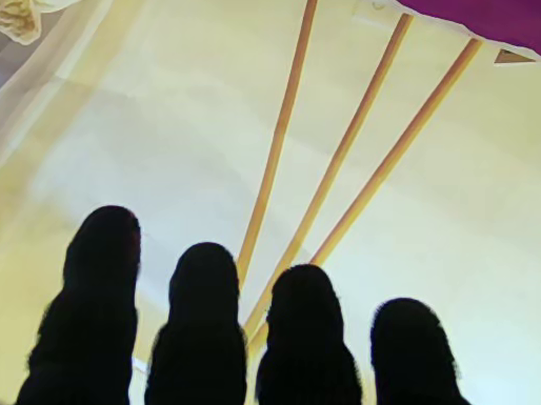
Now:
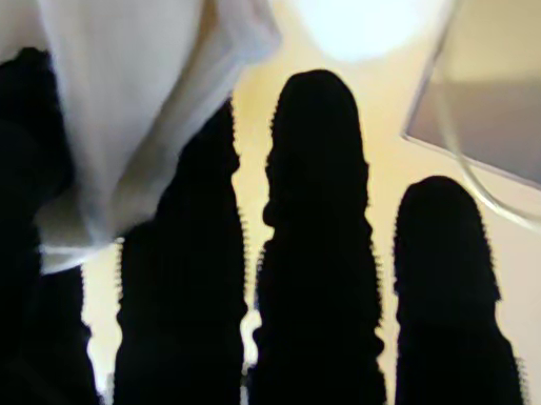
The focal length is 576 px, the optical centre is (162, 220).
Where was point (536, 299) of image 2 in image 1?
out of view
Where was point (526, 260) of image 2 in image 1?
out of view
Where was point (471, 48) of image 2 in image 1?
out of view
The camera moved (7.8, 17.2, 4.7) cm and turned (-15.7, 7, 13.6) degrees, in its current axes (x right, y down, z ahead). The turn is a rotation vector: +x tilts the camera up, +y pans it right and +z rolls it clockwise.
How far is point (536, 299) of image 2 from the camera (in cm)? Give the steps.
Same point in image 1: out of view, so can't triangulate
Estimated depth ≈ 52.7 cm
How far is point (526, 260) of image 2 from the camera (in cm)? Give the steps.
Same point in image 1: out of view, so can't triangulate
Estimated depth ≈ 52.0 cm
